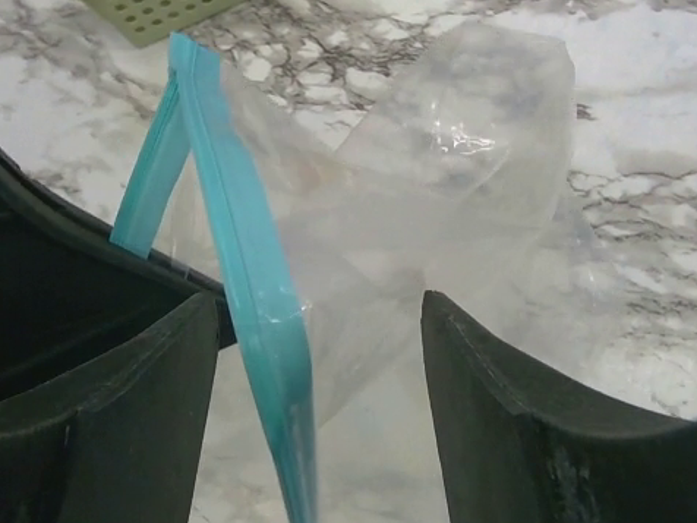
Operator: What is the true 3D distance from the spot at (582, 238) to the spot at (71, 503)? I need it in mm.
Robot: 377 mm
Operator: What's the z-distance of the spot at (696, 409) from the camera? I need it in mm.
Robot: 361 mm
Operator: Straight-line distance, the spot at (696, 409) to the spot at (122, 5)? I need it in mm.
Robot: 479 mm
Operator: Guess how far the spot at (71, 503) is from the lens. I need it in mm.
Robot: 70 mm
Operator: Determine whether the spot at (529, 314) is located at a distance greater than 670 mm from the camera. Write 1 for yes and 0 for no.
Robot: 0
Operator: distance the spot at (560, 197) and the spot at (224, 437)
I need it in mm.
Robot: 284 mm
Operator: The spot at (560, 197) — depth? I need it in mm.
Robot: 398 mm
